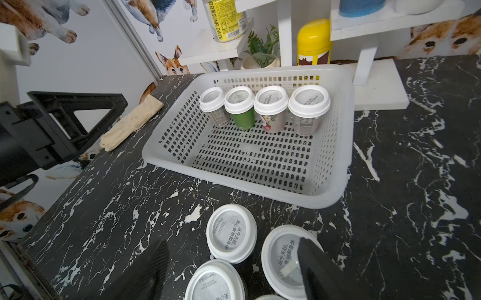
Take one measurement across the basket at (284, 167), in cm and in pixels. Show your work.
Real size ≈ 35.8 cm
Opposite edges: (155, 128), (352, 138)
Size in the image = √((352 - 155)² + (138 - 128)²) = 197 px
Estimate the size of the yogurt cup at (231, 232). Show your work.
Real size ≈ 6.9 cm
Opposite edges: (207, 224), (255, 241)
Size in the image = √((255 - 207)² + (241 - 224)²) = 51 px
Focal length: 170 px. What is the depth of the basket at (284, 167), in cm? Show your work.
Distance = focal length · real size / size in the image = 170 · 35.8 / 197 = 30.9 cm
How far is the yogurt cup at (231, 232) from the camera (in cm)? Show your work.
Distance = focal length · real size / size in the image = 170 · 6.9 / 51 = 23.0 cm
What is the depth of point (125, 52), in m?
0.68
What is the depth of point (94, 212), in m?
0.42
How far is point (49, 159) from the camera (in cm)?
18.5
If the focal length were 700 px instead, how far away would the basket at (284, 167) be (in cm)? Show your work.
Distance = focal length · real size / size in the image = 700 · 35.8 / 197 = 127.2 cm
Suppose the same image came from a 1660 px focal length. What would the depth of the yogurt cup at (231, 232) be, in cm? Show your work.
Distance = focal length · real size / size in the image = 1660 · 6.9 / 51 = 224.6 cm
